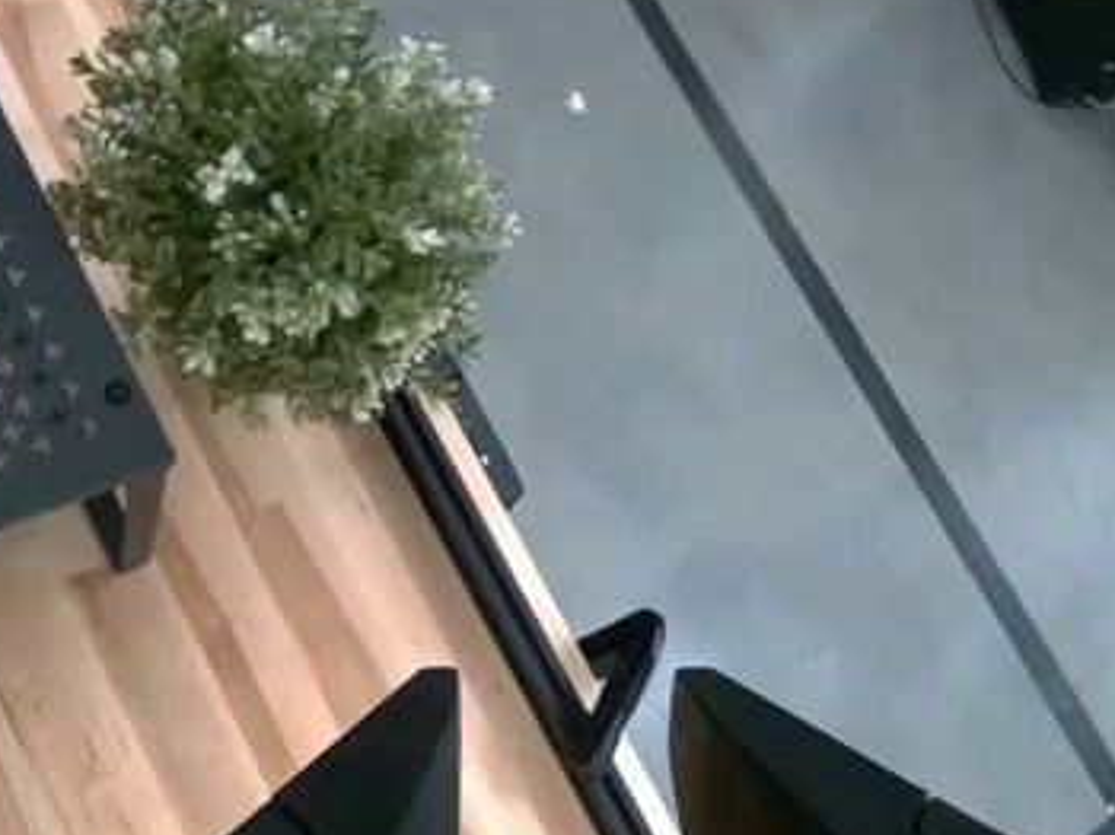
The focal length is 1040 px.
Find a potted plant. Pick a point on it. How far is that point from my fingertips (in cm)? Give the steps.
Where the fingertips would meet: at (580, 707), depth ≈ 10.9 cm
Potted plant: at (281, 189), depth ≈ 39.8 cm
Forward = object depth - fingertip depth = 39.8 - 10.9 = 28.9 cm
Right of the fingertips ≈ -8.7 cm
Down from the fingertips ≈ -15.0 cm
Straight-line distance = sqrt(forward^2 + right^2 + down^2) = sqrt(28.9^2 + (-8.7)^2 + (-15.0)^2) = 33.7 cm
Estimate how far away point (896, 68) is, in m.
2.266
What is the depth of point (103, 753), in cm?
47.2
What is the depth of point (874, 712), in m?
1.673
